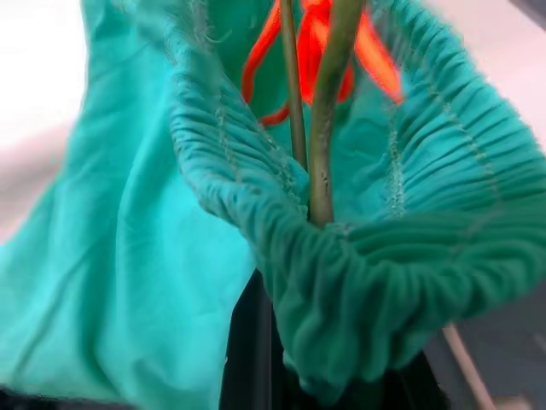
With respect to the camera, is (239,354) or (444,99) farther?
(444,99)

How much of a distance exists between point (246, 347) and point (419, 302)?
33 millimetres

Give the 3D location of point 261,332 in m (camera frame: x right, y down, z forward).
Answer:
(-0.001, 0.024, 0.063)

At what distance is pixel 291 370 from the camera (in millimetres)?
61

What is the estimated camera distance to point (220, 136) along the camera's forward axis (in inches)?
3.26

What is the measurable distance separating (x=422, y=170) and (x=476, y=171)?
0.01 metres

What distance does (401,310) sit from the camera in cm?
6.2

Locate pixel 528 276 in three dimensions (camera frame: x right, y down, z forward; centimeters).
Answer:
(5.2, 1.4, 6.7)

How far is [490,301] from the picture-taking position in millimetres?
64

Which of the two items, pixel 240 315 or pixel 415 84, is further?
pixel 415 84

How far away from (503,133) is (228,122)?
66 mm

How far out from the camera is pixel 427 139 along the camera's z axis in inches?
3.66

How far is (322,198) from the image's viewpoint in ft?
0.26

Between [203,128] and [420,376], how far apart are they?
0.07 m

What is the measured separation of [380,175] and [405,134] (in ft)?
0.06

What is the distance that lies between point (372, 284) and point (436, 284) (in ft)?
0.04

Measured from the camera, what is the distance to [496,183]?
7.8cm

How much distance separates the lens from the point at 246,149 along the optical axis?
84 millimetres

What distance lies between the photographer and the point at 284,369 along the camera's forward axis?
0.06 m

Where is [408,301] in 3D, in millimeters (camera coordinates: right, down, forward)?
(25, 18, 62)
